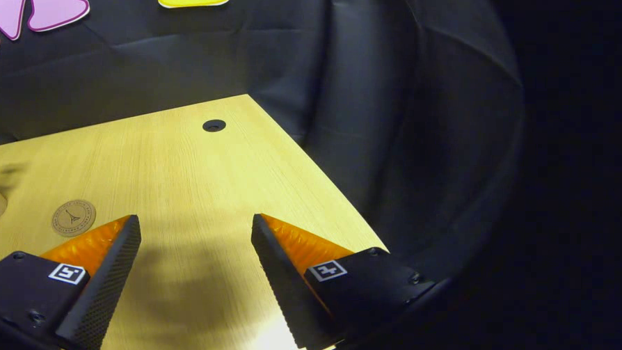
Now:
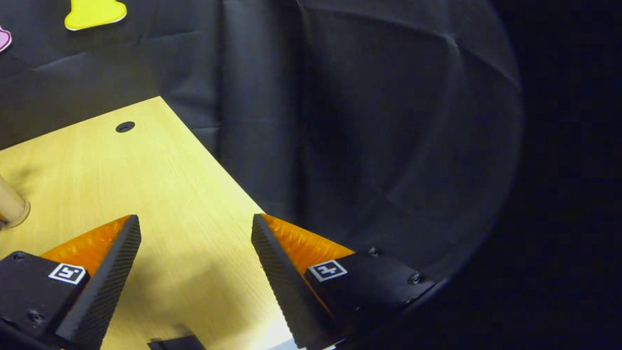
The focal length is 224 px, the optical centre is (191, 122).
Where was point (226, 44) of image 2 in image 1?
[330, 49]
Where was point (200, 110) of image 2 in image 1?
[287, 115]
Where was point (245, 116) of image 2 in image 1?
[338, 128]
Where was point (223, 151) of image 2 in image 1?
hidden
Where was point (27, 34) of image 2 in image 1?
[109, 6]
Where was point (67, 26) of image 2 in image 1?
[161, 1]
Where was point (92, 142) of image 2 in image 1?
[172, 136]
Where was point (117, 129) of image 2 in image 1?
[205, 126]
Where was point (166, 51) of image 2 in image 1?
[266, 46]
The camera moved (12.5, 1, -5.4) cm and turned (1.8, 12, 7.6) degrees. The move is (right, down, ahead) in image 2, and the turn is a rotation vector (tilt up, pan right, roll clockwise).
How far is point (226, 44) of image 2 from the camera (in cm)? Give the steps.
Same point in image 1: (330, 49)
Lens distortion: too large to triangulate
Estimated depth ≈ 59.5 cm
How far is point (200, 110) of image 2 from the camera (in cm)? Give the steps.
Same point in image 1: (287, 115)
Lens distortion: too large to triangulate
Estimated depth ≈ 75.9 cm
